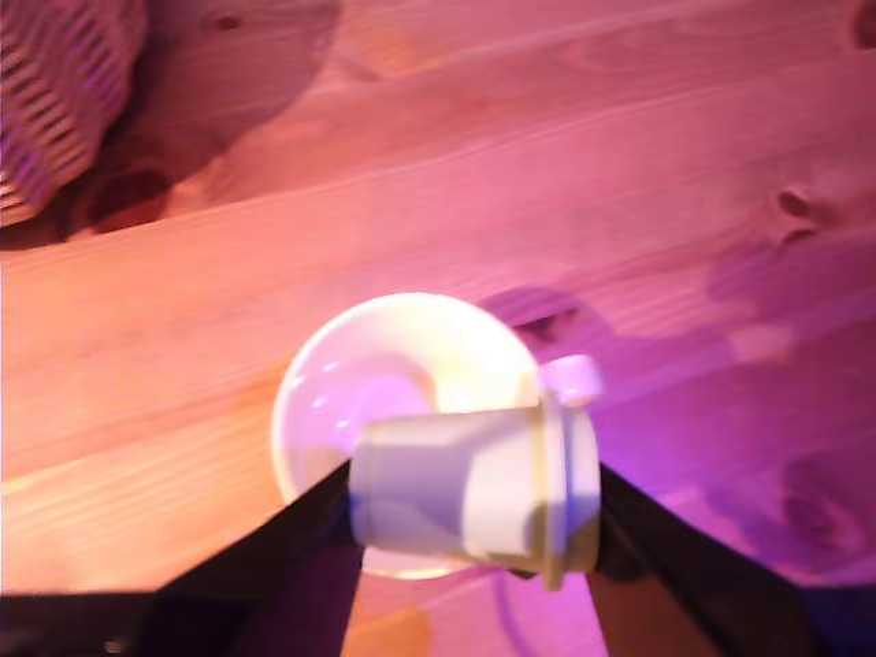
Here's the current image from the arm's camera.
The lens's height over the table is 10 inches.
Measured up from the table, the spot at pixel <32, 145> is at 2 inches.
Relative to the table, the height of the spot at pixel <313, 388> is 3 inches.
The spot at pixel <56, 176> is 1 inch above the table.
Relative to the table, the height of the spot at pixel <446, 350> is 2 inches.
